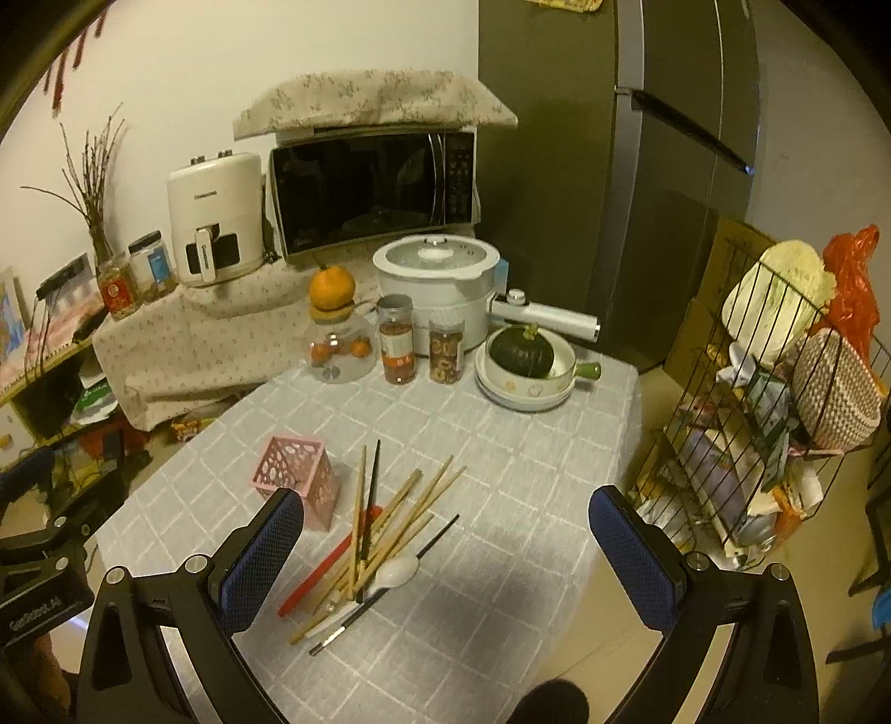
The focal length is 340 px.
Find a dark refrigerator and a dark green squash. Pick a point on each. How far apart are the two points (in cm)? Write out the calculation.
Dark refrigerator: pixel (613, 167), depth ≈ 53.6 cm
Dark green squash: pixel (521, 351), depth ≈ 50.7 cm
Difference across the image ≈ 46.5 cm
Depth difference = 53.6 − 50.7 = 2.9 cm
Total distance = √(difference across the image² + depth difference²) = √(46.5² + 2.9²) = 46.6 cm
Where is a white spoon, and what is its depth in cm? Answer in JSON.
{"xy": [398, 570], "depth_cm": 35.2}
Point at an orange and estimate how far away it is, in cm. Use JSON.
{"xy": [332, 285], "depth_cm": 51.6}
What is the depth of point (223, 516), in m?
0.384
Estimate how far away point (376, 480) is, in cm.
45.0
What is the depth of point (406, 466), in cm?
47.0
